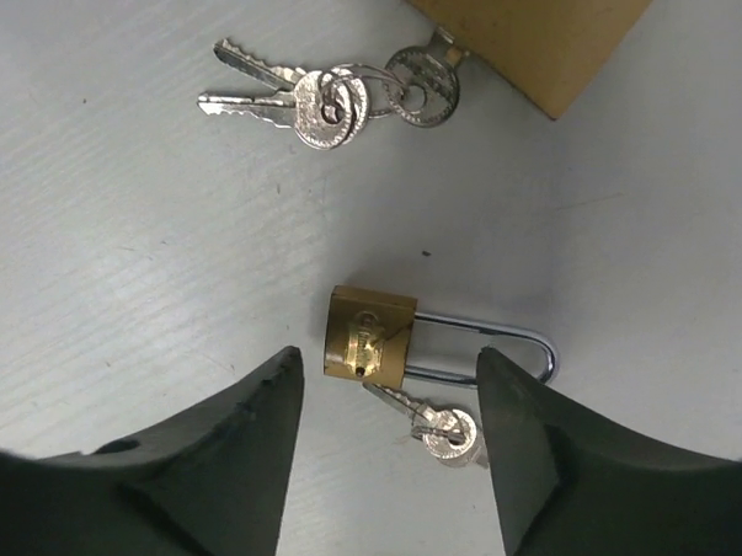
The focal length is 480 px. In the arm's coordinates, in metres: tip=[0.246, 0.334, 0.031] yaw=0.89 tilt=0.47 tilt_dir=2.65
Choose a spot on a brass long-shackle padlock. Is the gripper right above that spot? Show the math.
Brass long-shackle padlock: pixel (371, 322)
Spot straight below the gripper: (391, 355)
Error right in the picture ≈ -0.006 m
Error up in the picture ≈ 0.012 m
Picture right, in the arm's axes = (cos(yaw), sin(yaw)) = (cos(0.89), sin(0.89)) = (0.629, 0.777)
Picture up, in the arm's axes = (-sin(yaw), cos(yaw)) = (-0.777, 0.629)
Move = error right × picture right + error up × picture up = -0.006 × (0.629, 0.777) + 0.012 × (-0.777, 0.629) = (-0.013, 0.003) m
New position = tip + move = (0.246, 0.334) + (-0.013, 0.003) = (0.233, 0.337) m
Length of the move = √((-0.013)² + 0.003²) = 0.013 m
Lined up (within 0.02 m)? 0.013 < 0.02, so yes
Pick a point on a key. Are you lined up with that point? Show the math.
Key: pixel (297, 110)
Spot straight below the gripper: (391, 355)
Error right in the picture ≈ -0.026 m
Error up in the picture ≈ 0.072 m
Picture right, in the arm's axes = (cos(yaw), sin(yaw)) = (cos(0.89), sin(0.89)) = (0.629, 0.777)
Picture up, in the arm's axes = (-sin(yaw), cos(yaw)) = (-0.777, 0.629)
Move = error right × picture right + error up × picture up = -0.026 × (0.629, 0.777) + 0.072 × (-0.777, 0.629) = (-0.072, 0.025) m
New position = tip + move = (0.246, 0.334) + (-0.072, 0.025) = (0.174, 0.359) m
Length of the move = √((-0.072)² + 0.025²) = 0.076 m
Lined up (within 0.02 m)? 0.076 ≥ 0.02, so no
